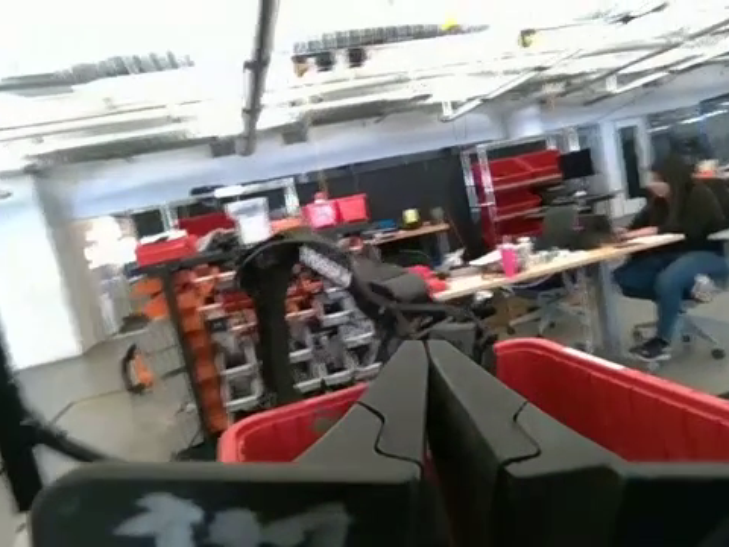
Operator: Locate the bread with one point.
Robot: not in the image
Operator: Give a pixel on the seated person, and its distance along the optical axis in metres.
Robot: (684,228), 2.73m
Operator: What's the camera depth reading for pixel (102,186) in metres?
Robot: 4.56
Operator: i need the depth for pixel (476,471)
Answer in metres.
Robot: 0.07
